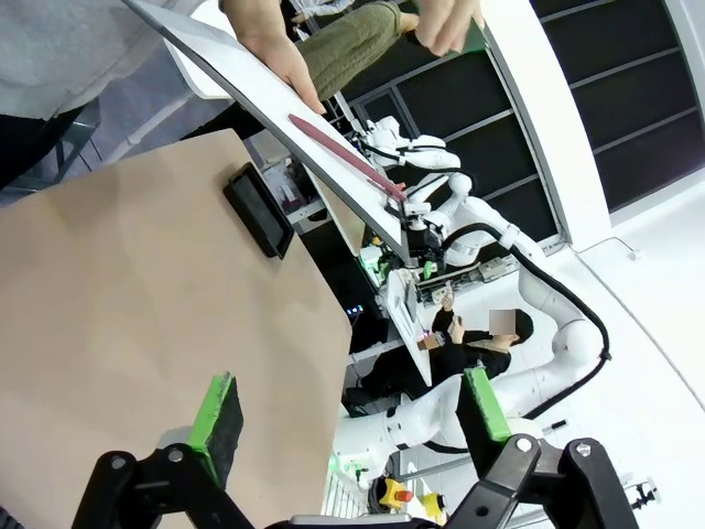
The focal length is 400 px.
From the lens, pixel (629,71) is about 12 ft away.
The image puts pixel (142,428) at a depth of 1 ft.
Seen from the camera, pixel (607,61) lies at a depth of 12 ft.
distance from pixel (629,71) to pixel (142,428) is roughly 19 ft
